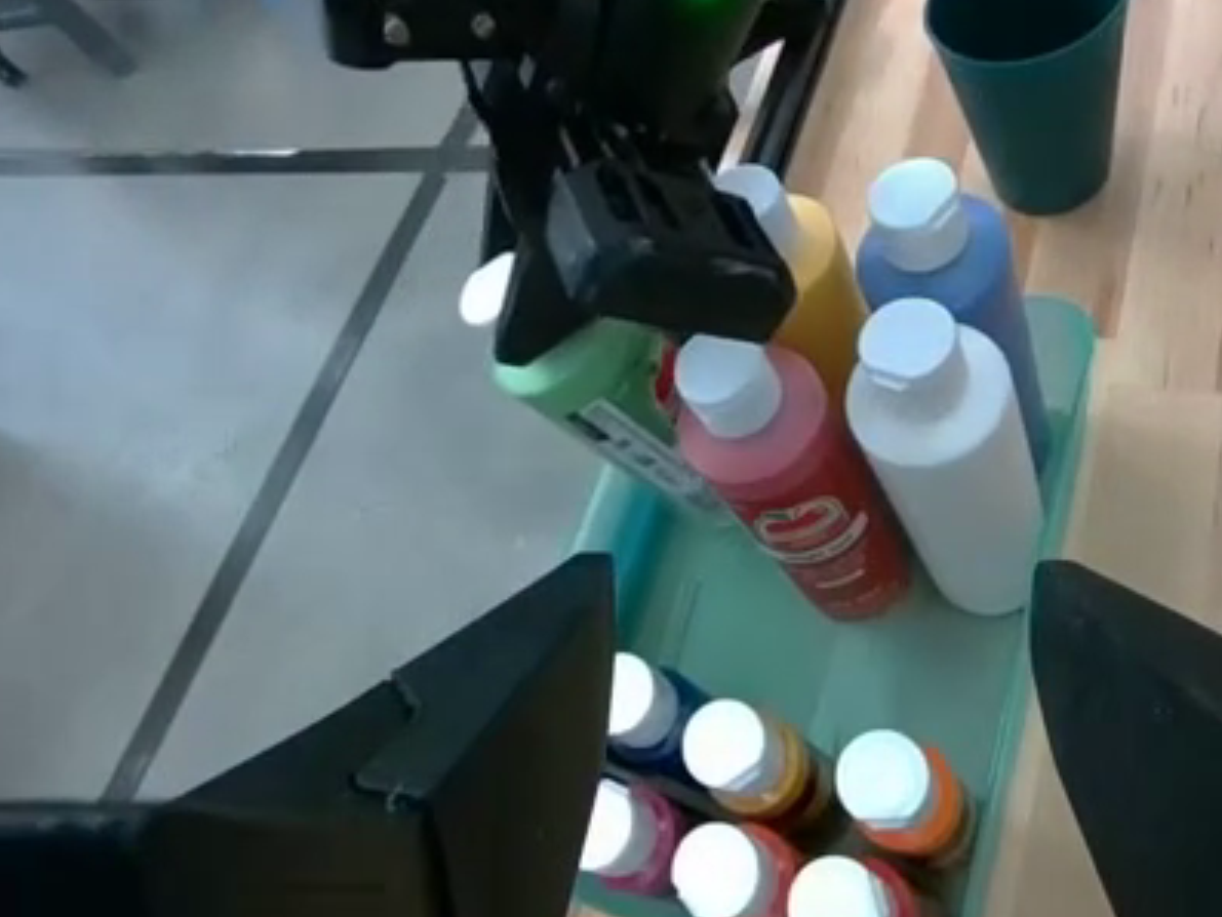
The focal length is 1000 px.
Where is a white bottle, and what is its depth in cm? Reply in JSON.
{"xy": [931, 395], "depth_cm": 27.2}
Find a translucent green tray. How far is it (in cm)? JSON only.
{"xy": [918, 672], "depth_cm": 39.2}
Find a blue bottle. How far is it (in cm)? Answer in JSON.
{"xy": [657, 700], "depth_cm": 31.8}
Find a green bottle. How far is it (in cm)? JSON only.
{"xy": [595, 383], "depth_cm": 31.7}
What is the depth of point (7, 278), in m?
2.560
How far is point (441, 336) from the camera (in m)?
1.856
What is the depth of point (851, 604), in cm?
38.4
